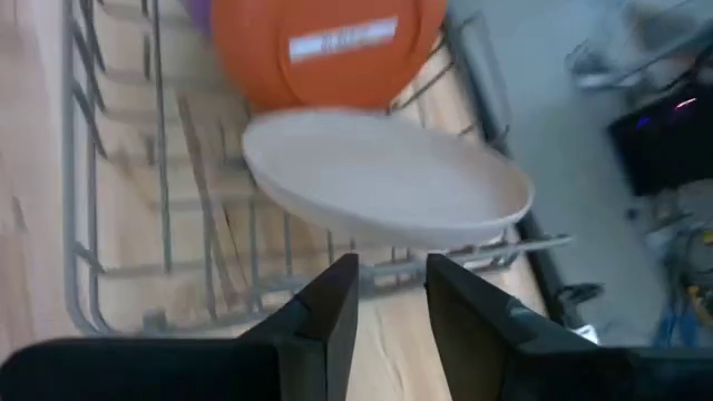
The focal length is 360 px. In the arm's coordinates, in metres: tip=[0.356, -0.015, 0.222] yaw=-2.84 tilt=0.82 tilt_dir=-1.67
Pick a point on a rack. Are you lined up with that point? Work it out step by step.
Rack: at (157, 124)
Spot straight below the gripper: (267, 314)
Gap right in the picture: about -0.111 m
Gap up in the picture: about 0.153 m
Picture right, in the arm's axes = (cos(yaw), sin(yaw)) = (cos(-2.84), sin(-2.84)) = (-0.955, -0.297)
Picture up, in the arm's axes = (-sin(yaw), cos(yaw)) = (0.297, -0.955)
Move = gap right * picture right + gap up * picture up = -0.111 * (-0.955, -0.297) + 0.153 * (0.297, -0.955) = (0.151, -0.113) m
Target = tip + move = (0.356, -0.015) + (0.151, -0.113) = (0.507, -0.128) m
Distance to move = sqrt(0.151^2 + (-0.113)^2) = 0.189 m
Lined up (within 0.02 m)? 0.189 >= 0.02, so no
